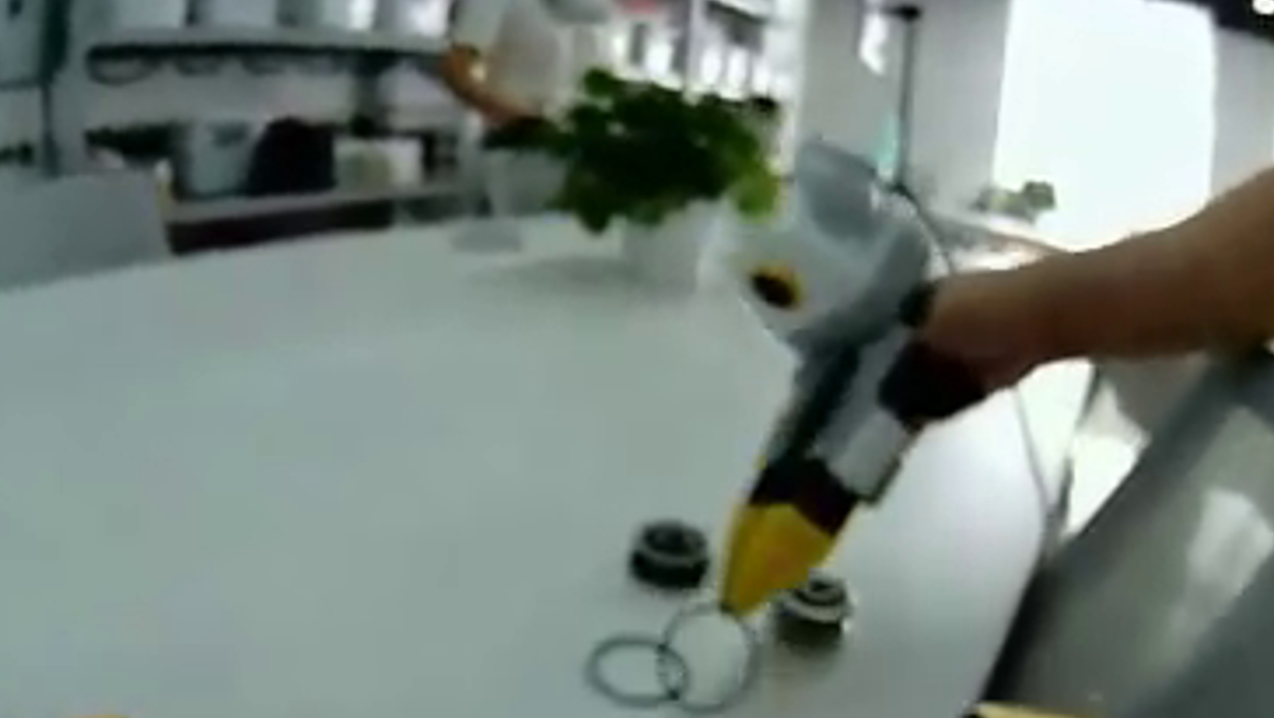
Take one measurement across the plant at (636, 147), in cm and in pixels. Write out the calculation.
Physical span ≈ 29.9 cm
Endpoints: (552, 154), (765, 138)
Apparent span = √((765 - 552)² + (154 - 138)²) = 214 px
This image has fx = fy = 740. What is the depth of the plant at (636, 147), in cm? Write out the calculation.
Depth = focal length × physical span / apparent span = 740 × 29.9 / 214 = 103.4 cm
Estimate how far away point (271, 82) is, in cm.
263.7
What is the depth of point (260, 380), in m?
0.618
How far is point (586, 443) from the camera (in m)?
0.535
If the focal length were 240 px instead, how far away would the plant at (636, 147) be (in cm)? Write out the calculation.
Depth = focal length × physical span / apparent span = 240 × 29.9 / 214 = 33.5 cm
